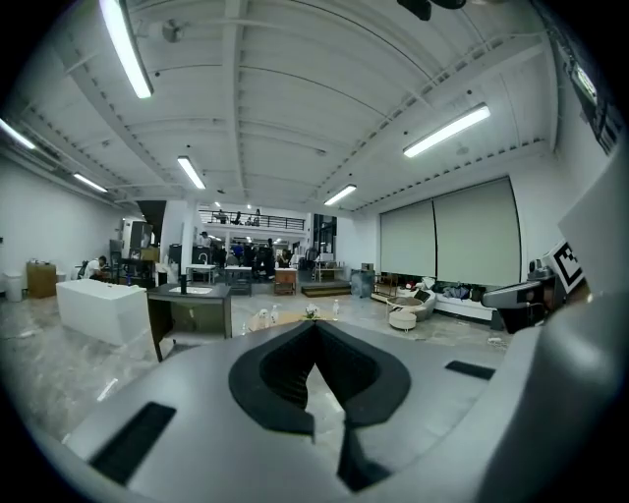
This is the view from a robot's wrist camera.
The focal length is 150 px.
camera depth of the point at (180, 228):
370.4 centimetres.
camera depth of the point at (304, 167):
272.7 centimetres.
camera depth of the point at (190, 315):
124.4 centimetres.
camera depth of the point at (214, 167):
253.0 centimetres.
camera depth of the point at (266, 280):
470.3 centimetres.
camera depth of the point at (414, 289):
310.2 centimetres.
